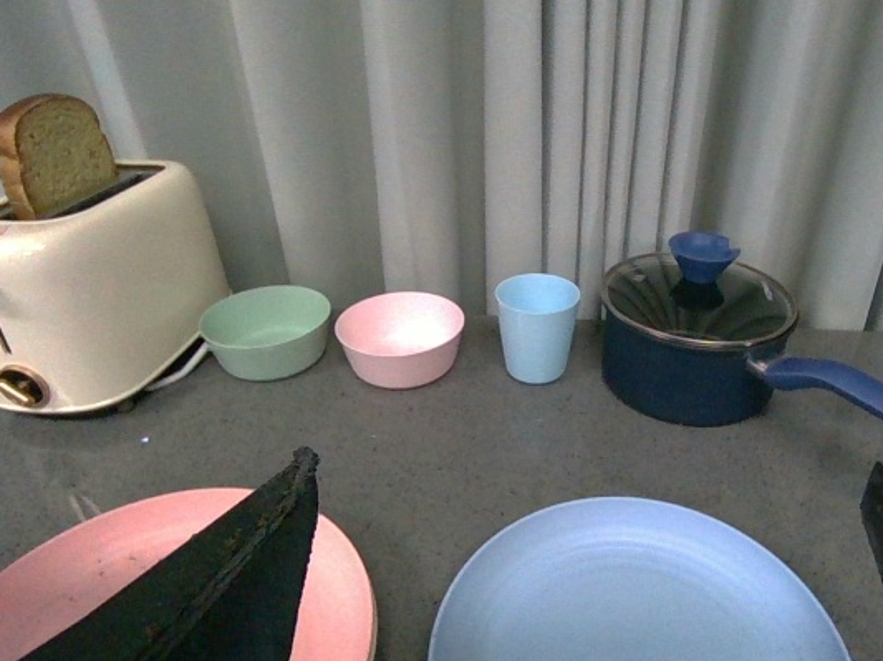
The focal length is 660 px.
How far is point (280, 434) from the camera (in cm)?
53.1
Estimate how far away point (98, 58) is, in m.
0.585
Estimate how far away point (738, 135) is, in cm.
63.3
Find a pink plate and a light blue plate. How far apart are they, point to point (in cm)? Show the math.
Pink plate: at (357, 613), depth ≈ 35.9 cm
Light blue plate: at (646, 625), depth ≈ 38.3 cm
Gap in the image plane ≈ 16.4 cm
Depth gap = 38.3 - 35.9 = 2.4 cm
Straight-line distance = sqrt(gap in the image plane^2 + depth gap^2) = sqrt(16.4^2 + 2.4^2) = 16.6 cm
